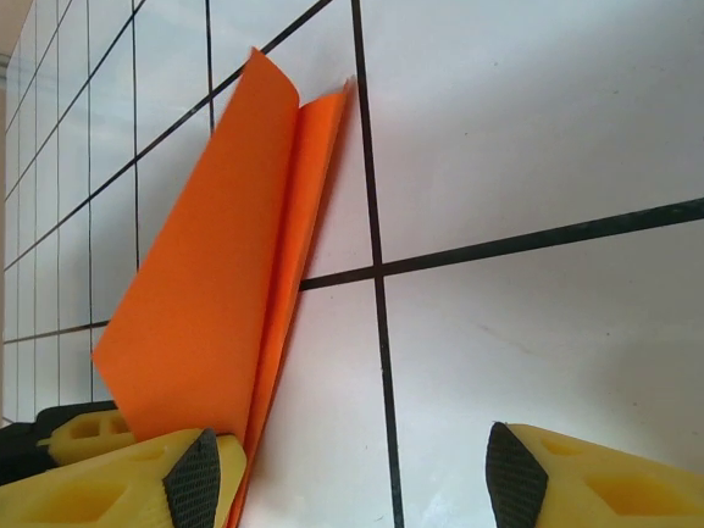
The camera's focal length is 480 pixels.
what is distance between the point at (661, 449) and the point at (487, 317)
1. 2.6 in
2. 1.8 in
3. 1.2 in
4. 3.9 in
2. 1.8 in
how much further is the point at (87, 437) than the point at (487, 317) from the cam
1. 0.6 in
2. 0.4 in
3. 1.1 in
4. 1.9 in
4. 1.9 in
Where along the depth axis is the point at (610, 90), counting from the camera?
1. 12.3 in
2. 4.1 in
3. 21.4 in
4. 7.1 in
2. 4.1 in
Determine whether the point at (541, 485) is located at a distance greater than 4.9 in from the camera.
1. No
2. Yes
1. No
Judge whether the point at (661, 449) lies more than 7 in away from the camera.
1. No
2. Yes
1. No
depth from camera for the point at (276, 460)
1. 7.3 in
2. 12.7 in
1. 7.3 in
Is the point at (464, 383) more than 3 in from where the picture was taken?
1. No
2. Yes
2. Yes
